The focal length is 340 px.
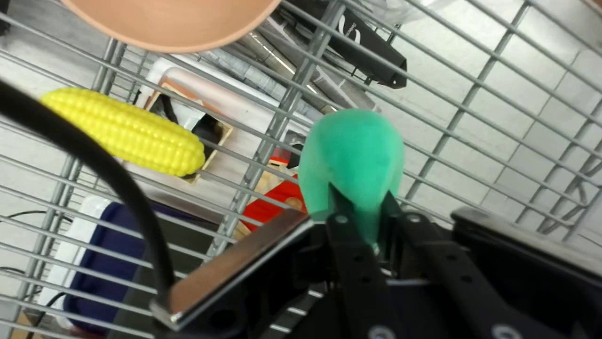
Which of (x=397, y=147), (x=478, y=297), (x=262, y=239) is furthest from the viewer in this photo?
(x=397, y=147)

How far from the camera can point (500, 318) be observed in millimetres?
73

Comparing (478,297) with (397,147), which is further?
(397,147)

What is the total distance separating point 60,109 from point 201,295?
170 millimetres

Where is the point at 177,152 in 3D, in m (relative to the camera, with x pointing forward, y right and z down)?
(0.214, -0.077, -0.011)

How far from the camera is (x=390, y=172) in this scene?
0.165 m

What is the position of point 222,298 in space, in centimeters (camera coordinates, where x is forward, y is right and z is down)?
(8.6, -2.0, 3.2)

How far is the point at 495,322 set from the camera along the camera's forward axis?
2.83 inches

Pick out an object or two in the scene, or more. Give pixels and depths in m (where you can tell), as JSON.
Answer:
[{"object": "bumpy yellow corn", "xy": [125, 130], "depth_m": 0.204}, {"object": "green plushy", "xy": [353, 150], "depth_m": 0.167}, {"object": "pot", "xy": [171, 21]}]

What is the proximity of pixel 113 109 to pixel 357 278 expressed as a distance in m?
0.184

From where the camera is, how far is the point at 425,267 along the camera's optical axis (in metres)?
0.098

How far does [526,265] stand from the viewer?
0.339 feet

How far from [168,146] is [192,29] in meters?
0.070

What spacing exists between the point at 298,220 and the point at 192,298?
46 mm

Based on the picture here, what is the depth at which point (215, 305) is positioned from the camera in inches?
3.32

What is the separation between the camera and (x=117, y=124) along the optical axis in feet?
0.667

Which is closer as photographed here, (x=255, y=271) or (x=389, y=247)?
(x=255, y=271)

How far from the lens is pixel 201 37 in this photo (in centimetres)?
18.4
